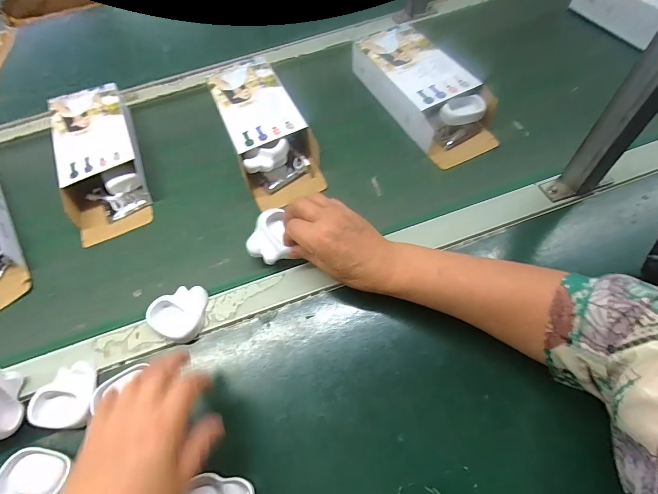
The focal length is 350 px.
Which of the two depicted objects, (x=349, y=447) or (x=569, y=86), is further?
(x=569, y=86)

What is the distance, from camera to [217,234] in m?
0.450

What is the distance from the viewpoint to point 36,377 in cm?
37.1

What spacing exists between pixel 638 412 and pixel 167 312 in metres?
0.408

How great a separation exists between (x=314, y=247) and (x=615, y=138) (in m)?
0.309

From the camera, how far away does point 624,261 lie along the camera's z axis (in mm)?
359

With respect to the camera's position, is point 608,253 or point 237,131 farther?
point 237,131

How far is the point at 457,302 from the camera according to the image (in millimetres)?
325

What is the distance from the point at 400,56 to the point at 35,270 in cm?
55.6

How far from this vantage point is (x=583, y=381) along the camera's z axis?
0.951ft

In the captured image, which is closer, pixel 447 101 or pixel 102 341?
pixel 102 341

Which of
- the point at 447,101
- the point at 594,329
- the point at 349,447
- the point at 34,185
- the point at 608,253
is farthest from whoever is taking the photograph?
the point at 34,185

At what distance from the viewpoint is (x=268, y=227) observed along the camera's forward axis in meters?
0.402

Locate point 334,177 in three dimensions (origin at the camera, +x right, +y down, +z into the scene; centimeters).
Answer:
(0.7, -9.4, 47.2)

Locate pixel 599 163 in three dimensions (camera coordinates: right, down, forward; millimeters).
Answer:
(281, -87, 365)

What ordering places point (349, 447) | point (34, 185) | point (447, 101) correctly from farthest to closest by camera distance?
point (34, 185)
point (447, 101)
point (349, 447)

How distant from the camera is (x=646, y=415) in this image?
0.731ft

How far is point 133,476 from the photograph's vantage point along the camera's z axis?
0.219m

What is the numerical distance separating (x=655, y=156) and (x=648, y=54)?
18.4 centimetres

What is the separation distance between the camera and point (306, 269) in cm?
40.3

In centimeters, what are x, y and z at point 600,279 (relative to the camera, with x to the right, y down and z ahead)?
(22.1, 2.6, 28.7)

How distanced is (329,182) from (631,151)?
37.9 cm

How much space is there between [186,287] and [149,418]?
0.182m
